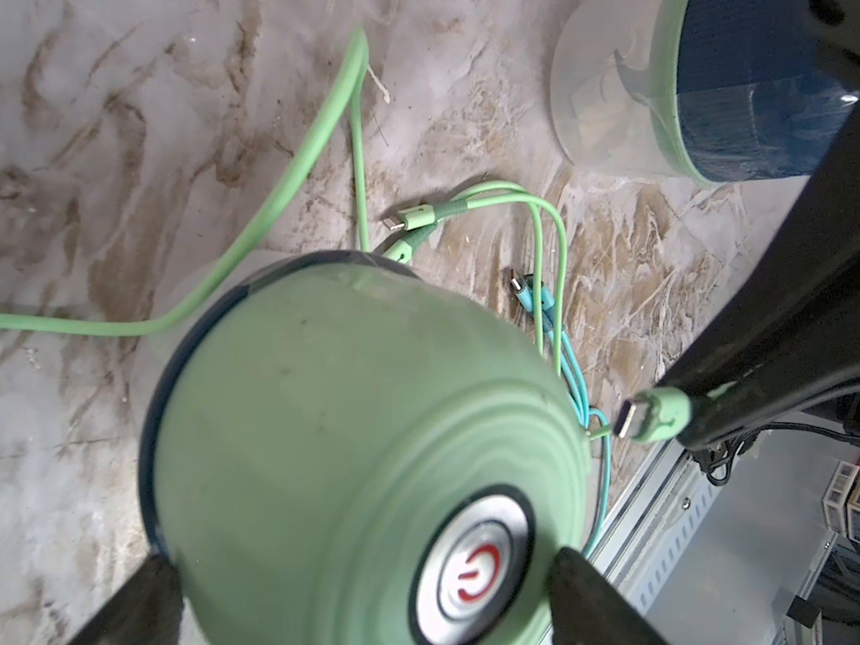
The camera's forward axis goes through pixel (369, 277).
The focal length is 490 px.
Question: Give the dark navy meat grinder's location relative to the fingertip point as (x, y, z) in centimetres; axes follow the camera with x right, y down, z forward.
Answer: (12.6, -12.7, 6.6)

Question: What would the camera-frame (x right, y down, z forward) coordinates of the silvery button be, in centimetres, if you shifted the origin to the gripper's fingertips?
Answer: (1.7, -0.9, -1.7)

